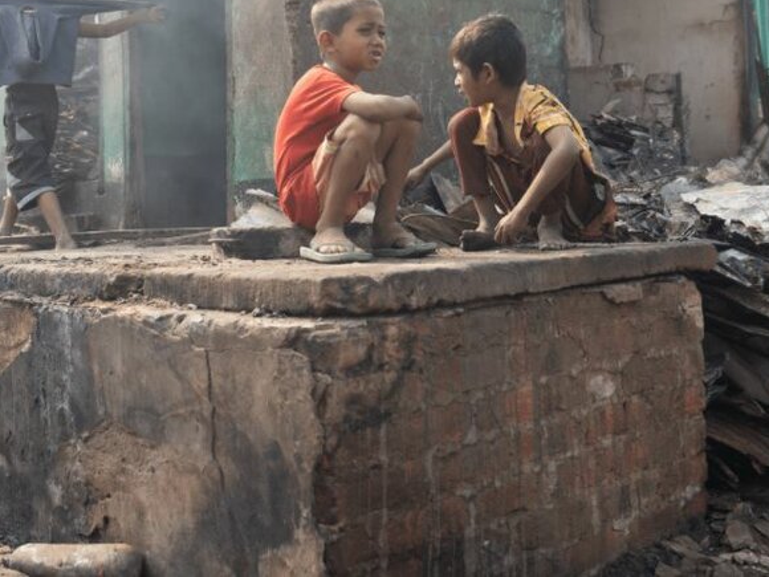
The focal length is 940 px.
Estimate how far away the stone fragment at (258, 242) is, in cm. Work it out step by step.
Edge pixels: (209, 242), (308, 240)
True size ≈ 33.5 cm
Size in the image = √((308 - 209)² + (242 - 240)²) = 99 px
Distance from the camera = focal length × true size / size in the image = 940 × 33.5 / 99 = 318.1 cm
